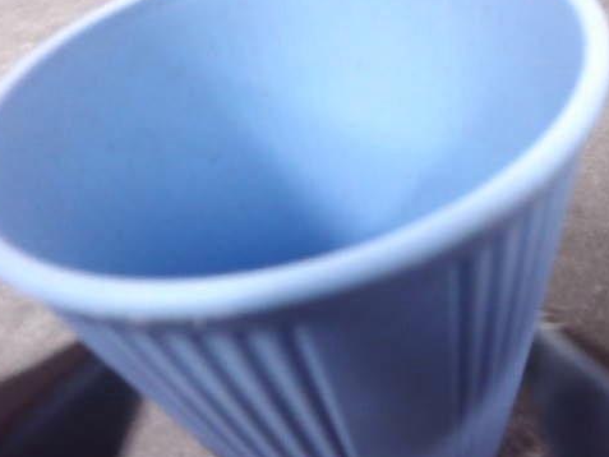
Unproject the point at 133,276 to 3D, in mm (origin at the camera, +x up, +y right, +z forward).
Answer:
(-8, -30, 105)

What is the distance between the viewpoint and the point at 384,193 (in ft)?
0.42

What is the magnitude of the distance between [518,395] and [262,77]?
0.262 ft

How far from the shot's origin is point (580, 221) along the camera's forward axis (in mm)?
181

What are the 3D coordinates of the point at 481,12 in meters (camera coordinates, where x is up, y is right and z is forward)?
(0.036, 0.029, 0.093)

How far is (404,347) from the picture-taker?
0.06 m

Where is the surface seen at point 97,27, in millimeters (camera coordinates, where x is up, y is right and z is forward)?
(34, -34, 98)

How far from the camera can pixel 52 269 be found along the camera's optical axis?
5.7cm

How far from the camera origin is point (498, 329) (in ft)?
0.23

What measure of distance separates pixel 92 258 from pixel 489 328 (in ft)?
0.20

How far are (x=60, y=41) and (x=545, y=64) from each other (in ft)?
0.24

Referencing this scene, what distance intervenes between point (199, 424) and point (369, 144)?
0.221 ft

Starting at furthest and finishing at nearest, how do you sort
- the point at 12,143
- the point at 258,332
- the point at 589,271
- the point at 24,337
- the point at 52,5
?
the point at 52,5 → the point at 24,337 → the point at 589,271 → the point at 12,143 → the point at 258,332

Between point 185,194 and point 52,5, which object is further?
point 52,5

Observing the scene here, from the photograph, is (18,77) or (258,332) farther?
(18,77)

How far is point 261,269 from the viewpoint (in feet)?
0.44

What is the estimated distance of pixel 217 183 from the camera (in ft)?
0.40

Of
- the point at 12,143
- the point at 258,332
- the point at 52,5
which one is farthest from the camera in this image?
the point at 52,5

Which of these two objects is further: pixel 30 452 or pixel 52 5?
pixel 52 5

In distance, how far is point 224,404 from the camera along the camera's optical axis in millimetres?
69

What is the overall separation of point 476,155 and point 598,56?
1.73 inches

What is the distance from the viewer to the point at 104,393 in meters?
0.09

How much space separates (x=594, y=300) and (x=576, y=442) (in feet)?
0.27
